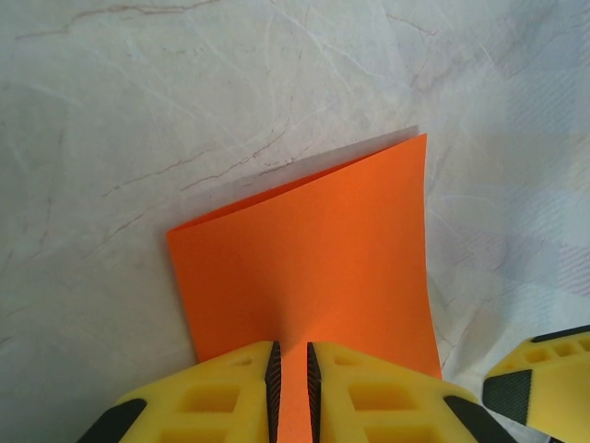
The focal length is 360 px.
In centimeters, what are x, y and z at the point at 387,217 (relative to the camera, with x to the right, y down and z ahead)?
(3.2, -0.2, 11.8)

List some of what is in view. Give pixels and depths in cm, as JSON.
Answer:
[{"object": "paper", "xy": [313, 249], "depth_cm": 9.8}]

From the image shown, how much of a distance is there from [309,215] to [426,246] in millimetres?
67

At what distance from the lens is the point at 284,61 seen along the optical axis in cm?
8.3

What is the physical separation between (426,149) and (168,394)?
110 mm

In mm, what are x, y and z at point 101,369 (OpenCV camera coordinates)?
(-35, 27, 67)

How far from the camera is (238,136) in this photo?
0.078m

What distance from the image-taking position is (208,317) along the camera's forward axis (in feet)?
0.261

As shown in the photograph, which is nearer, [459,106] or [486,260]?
[459,106]

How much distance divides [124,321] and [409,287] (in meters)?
0.102

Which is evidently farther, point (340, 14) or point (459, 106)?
point (459, 106)

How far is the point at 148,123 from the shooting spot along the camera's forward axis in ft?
0.215

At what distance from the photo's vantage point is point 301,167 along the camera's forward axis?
0.091 metres

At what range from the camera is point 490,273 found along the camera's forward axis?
19.0 cm

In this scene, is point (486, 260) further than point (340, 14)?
Yes

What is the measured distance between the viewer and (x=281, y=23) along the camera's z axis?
8.1 cm

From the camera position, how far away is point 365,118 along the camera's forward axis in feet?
0.342

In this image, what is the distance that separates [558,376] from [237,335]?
157 millimetres
